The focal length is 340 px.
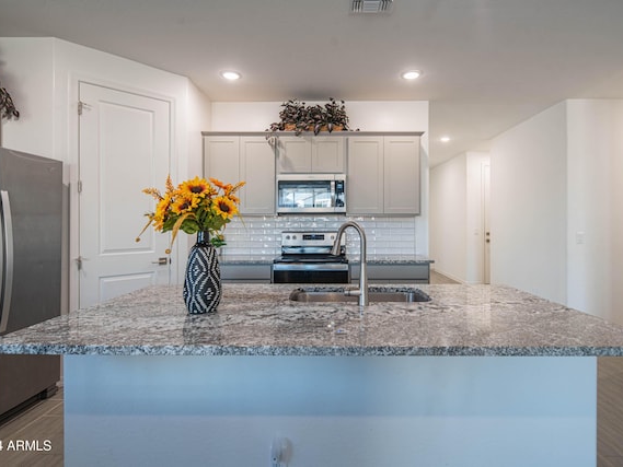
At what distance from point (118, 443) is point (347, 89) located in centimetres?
335

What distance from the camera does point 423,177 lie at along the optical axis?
12.5 feet

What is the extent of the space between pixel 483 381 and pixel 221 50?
2.88 m

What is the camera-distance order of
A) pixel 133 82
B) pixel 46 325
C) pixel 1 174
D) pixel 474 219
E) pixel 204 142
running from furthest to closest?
pixel 474 219, pixel 204 142, pixel 133 82, pixel 1 174, pixel 46 325

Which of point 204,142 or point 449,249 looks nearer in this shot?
point 204,142

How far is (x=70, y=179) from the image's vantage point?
275cm

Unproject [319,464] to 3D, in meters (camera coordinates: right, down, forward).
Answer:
(0.03, 0.77, 1.14)

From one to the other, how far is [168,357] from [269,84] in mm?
2932

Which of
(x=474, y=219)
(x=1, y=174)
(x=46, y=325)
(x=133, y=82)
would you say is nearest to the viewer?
(x=46, y=325)

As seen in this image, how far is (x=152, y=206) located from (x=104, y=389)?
2187mm

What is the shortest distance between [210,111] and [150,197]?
1365mm

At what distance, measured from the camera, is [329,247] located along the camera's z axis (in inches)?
139

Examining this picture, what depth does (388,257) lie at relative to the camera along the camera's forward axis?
11.6 feet

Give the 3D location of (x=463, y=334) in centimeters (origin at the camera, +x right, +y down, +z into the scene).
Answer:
(46, 30, 101)

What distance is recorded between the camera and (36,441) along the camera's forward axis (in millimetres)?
2052

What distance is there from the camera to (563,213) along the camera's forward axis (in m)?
3.73

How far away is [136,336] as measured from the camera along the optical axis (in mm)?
1010

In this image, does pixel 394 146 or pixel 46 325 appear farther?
pixel 394 146

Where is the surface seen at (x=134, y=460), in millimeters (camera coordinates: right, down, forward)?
(-589, 759, 1159)

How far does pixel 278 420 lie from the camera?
1.15 metres

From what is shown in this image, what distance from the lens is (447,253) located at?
755 centimetres

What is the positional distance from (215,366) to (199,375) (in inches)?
2.3
